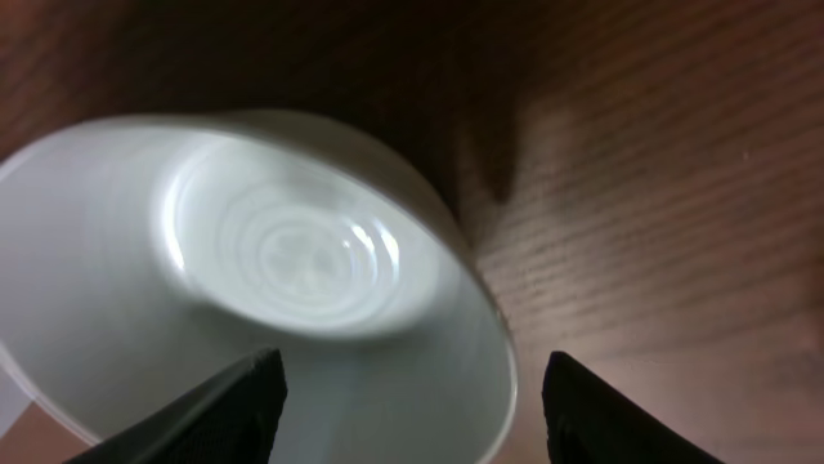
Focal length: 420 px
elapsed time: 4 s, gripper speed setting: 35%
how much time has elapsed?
4 seconds have elapsed.

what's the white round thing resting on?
it's resting on a brown wooden-looking surface.

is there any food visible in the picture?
no, none visible

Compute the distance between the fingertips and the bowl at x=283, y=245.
61 millimetres

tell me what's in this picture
a close-up of a shiny white bowl-like dish on a brown wood-grain surface, with two dark gripper fingers at the bottom edge.

